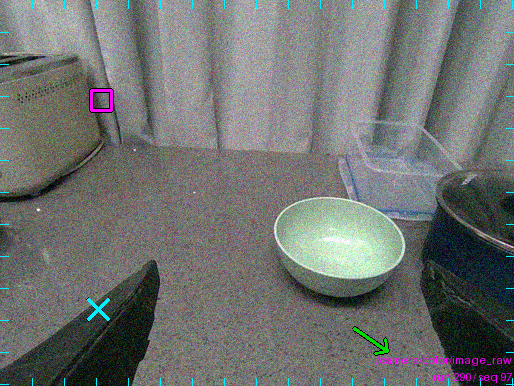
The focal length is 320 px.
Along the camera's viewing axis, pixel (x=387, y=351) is 28.4 centimetres out.
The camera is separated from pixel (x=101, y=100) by 64.4 centimetres.
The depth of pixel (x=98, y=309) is 7.6 centimetres.
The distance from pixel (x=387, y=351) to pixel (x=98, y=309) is 28.2 centimetres.
